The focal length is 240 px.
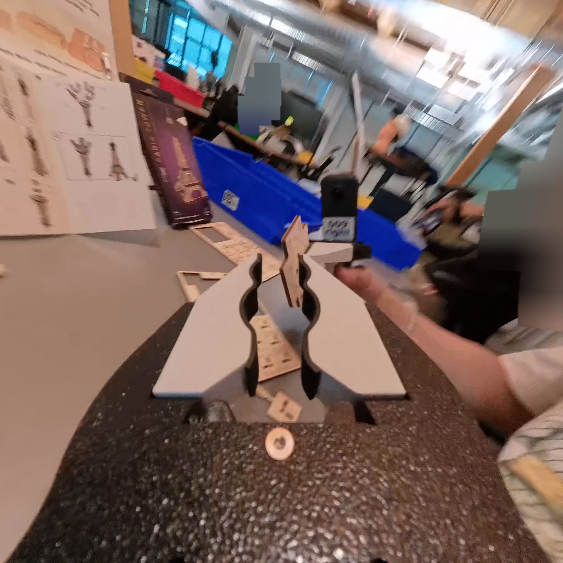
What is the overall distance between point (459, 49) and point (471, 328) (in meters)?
4.105

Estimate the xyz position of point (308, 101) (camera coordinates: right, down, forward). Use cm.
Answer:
(56.5, -378.7, 497.3)

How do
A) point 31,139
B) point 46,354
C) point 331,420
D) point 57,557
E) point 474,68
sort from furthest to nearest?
point 474,68, point 31,139, point 46,354, point 331,420, point 57,557

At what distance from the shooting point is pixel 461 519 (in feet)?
0.133

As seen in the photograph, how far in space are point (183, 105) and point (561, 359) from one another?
7.598 ft

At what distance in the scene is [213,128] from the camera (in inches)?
134.81

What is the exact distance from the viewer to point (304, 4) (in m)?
4.180

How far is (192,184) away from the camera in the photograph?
0.405 meters

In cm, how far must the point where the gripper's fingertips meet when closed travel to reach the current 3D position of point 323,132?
253.0

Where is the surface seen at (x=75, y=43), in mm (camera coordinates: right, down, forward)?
(-242, -280, 278)

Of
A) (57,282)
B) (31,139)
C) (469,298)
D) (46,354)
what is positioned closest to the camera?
(46,354)

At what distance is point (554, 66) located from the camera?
2556 mm

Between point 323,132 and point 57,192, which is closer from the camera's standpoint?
point 57,192

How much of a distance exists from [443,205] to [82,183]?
5.889 feet

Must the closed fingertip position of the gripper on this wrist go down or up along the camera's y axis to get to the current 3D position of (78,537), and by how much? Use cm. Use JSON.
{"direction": "down", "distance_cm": 5.6}

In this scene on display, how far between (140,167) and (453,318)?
1223 mm

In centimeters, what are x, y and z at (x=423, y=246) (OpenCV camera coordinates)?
(72.5, -17.8, 120.7)

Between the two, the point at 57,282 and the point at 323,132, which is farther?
the point at 323,132

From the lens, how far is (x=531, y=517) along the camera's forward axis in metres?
0.182

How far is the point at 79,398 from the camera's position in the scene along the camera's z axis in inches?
6.17

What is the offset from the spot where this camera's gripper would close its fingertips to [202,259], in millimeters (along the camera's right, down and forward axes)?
(-116, -17, 192)

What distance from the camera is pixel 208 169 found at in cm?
52.0

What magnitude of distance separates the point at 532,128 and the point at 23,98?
529.6cm

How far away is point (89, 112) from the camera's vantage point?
0.263 m

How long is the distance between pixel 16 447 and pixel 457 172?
4.282 m

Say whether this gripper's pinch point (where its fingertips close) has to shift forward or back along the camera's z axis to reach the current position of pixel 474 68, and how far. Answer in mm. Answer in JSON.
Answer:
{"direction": "forward", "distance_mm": 3365}

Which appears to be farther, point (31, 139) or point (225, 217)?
point (225, 217)
